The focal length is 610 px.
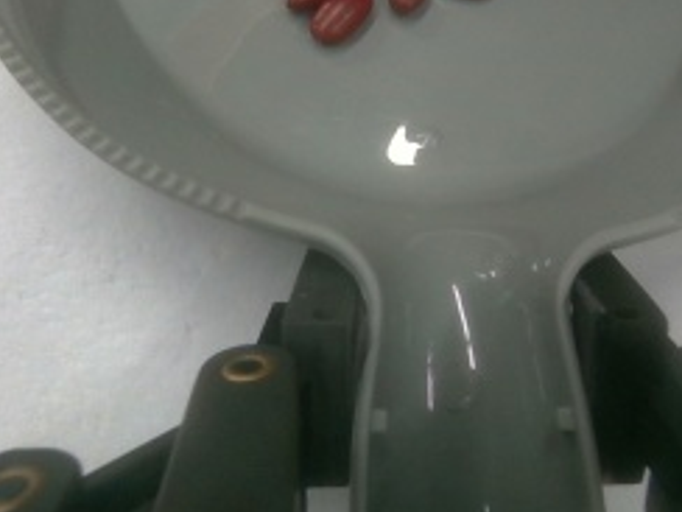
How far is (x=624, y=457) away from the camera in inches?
2.98

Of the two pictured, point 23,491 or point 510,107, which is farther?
point 510,107

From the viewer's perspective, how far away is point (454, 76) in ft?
0.393

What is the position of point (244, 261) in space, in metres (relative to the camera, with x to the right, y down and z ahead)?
(-0.015, 0.001, 0.097)

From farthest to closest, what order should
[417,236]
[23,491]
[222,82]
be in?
[222,82] → [417,236] → [23,491]

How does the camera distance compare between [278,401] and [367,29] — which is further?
[367,29]

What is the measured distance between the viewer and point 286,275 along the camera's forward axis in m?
0.096

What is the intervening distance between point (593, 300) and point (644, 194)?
0.085ft

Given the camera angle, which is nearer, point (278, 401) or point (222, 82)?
point (278, 401)

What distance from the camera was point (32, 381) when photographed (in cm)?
11.1

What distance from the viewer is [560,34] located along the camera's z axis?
0.409ft

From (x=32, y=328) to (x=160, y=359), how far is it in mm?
24

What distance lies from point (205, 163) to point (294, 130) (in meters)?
0.022

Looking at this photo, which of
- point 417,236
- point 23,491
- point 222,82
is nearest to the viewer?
point 23,491

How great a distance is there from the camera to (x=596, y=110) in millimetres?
115

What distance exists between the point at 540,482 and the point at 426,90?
0.076 metres

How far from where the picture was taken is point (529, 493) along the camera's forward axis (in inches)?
2.78

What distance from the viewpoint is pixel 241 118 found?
0.111m

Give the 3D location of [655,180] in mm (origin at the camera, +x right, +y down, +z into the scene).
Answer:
(51, -12, 93)

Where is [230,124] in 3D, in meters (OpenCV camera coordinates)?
(-0.020, -0.024, 0.110)

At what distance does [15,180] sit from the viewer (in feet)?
0.401

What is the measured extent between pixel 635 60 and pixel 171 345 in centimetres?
10.8
